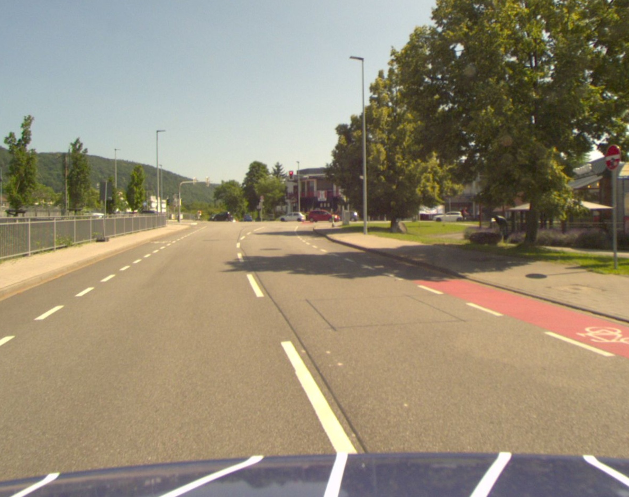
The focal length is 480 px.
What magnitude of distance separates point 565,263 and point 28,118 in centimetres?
2042

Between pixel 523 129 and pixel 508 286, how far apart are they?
14.8 feet

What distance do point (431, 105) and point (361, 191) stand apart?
19.6 m

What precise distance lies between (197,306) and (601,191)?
1191 inches

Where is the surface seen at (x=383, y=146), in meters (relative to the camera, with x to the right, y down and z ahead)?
(4.79, -6.86, 31.75)

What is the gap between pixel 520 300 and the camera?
29.3 feet

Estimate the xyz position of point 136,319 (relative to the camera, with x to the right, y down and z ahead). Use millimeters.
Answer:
(-2727, 1077, 7767)

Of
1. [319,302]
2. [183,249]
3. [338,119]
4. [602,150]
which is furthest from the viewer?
[338,119]

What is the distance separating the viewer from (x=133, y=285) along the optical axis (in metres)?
11.4

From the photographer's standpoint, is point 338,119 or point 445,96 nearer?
point 445,96

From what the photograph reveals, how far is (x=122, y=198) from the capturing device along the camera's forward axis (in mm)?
33897

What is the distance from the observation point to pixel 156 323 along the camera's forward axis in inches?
296

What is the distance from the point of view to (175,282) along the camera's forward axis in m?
11.5

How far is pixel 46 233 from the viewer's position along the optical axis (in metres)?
18.2

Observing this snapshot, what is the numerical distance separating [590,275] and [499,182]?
5.52 m

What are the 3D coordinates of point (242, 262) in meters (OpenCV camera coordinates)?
(-2.20, 0.41, 15.38)

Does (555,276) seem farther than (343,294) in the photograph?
Yes

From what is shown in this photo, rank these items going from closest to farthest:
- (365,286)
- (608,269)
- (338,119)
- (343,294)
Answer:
1. (343,294)
2. (365,286)
3. (608,269)
4. (338,119)

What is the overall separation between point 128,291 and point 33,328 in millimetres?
3226

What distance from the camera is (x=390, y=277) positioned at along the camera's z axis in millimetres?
11966

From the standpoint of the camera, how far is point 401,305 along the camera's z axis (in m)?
8.51

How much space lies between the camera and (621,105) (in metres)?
15.1
